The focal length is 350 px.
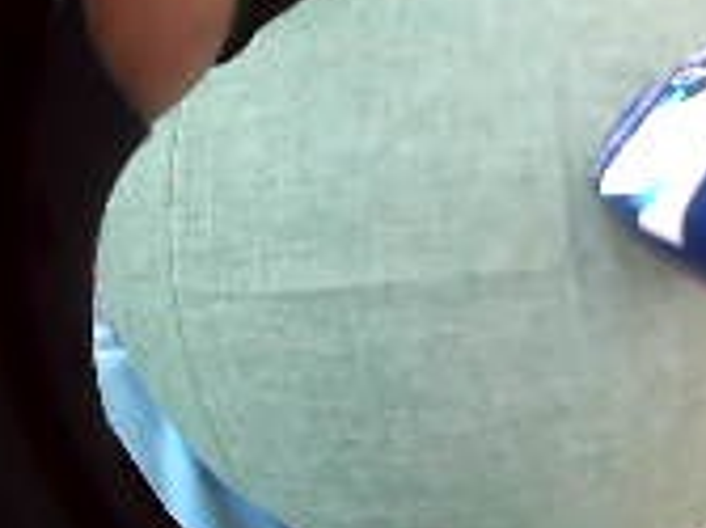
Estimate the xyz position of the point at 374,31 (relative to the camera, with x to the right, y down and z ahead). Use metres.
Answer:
(-0.001, -0.104, 0.143)

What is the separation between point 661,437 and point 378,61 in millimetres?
222

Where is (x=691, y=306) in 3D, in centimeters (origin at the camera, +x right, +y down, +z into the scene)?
(13.8, 2.9, 10.0)

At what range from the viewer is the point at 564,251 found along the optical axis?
0.385 ft

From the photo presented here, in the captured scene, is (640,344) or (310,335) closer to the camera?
(640,344)

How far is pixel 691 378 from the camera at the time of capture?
0.337 ft

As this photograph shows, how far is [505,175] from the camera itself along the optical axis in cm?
12.4

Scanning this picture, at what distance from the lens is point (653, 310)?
0.106 m

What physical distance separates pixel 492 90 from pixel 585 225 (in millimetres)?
71

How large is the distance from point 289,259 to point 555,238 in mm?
114

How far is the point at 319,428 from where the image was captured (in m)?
0.162

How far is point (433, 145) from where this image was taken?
13.4 cm

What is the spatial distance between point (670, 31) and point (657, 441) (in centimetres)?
21.6

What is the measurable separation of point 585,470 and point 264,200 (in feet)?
0.611

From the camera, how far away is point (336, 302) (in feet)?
0.499

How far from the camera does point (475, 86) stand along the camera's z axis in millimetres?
127

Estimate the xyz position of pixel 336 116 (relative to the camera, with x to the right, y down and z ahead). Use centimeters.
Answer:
(-1.1, -6.2, 14.9)

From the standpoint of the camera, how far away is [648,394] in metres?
0.109

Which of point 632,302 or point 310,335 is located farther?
point 310,335

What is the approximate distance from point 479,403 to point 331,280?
0.077 meters
